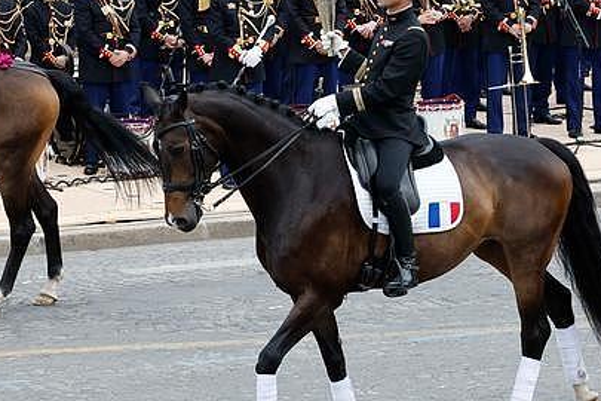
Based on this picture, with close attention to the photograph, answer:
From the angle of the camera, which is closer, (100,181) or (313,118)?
(313,118)

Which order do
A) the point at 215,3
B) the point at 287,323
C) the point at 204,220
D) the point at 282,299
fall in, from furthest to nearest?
1. the point at 215,3
2. the point at 204,220
3. the point at 282,299
4. the point at 287,323

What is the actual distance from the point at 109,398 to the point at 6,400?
1.94 ft

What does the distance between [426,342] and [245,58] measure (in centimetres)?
305

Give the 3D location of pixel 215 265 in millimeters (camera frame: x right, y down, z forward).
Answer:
(-708, 540, 15088)

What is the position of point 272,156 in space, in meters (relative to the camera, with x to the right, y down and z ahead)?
(-0.14, -0.22, 9.22)

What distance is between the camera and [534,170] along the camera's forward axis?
9725 millimetres

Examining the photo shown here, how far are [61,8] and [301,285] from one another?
1092 cm

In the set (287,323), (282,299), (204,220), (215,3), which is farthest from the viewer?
(215,3)

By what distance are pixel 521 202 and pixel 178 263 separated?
6022mm

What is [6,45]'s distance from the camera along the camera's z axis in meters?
18.8

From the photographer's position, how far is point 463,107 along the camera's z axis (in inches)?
799

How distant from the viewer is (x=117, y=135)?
45.8ft

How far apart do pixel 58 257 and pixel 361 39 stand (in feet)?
25.6

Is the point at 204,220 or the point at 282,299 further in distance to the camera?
the point at 204,220

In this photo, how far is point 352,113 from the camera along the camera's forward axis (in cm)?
936

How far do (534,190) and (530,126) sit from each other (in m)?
11.6

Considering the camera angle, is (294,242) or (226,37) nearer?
(294,242)

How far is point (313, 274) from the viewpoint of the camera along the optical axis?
909cm

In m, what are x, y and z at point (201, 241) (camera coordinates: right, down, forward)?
(-0.91, 0.37, 16.41)

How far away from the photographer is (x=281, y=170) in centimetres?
924

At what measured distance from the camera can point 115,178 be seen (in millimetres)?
13805

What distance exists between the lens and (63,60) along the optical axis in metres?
19.2
